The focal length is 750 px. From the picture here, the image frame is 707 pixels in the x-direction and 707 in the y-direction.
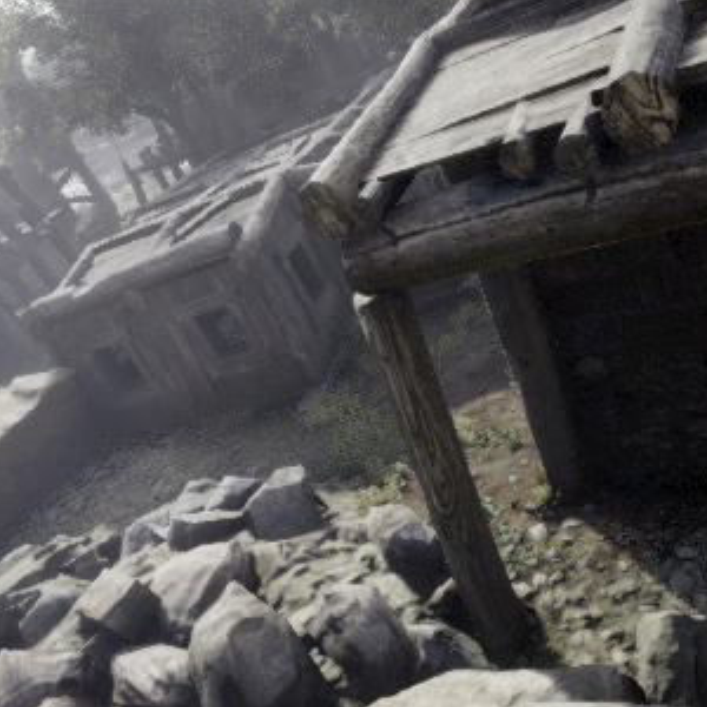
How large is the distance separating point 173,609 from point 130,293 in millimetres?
6814

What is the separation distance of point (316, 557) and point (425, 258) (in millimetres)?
4335

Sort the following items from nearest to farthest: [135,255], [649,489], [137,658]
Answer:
[137,658] → [649,489] → [135,255]

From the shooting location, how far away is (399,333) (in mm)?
5501

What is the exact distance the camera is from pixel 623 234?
4.17m

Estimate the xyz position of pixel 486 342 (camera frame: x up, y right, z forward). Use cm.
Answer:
(20, 221, 1205)

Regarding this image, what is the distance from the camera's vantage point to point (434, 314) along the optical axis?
1380cm

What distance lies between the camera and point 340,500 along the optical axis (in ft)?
31.3

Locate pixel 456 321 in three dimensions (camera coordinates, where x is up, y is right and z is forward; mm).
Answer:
(583, 1849, 13019)

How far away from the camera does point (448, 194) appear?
4.76 meters

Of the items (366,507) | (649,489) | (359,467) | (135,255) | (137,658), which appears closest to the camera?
(137,658)

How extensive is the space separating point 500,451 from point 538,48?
5.43 metres

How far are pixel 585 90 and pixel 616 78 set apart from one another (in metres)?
0.59

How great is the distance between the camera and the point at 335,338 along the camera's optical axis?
13.8 metres

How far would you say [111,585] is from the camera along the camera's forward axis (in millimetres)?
7926

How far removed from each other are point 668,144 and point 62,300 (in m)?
11.9

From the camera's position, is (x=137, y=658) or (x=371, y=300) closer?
(x=371, y=300)

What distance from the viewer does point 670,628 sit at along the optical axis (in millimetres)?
5435

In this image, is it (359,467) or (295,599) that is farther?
(359,467)

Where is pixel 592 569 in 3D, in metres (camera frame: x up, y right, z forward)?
(-2.05, 2.32, 7.11)

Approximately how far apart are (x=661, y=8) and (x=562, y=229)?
1.44 m

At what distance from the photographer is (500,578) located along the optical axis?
6.48 metres
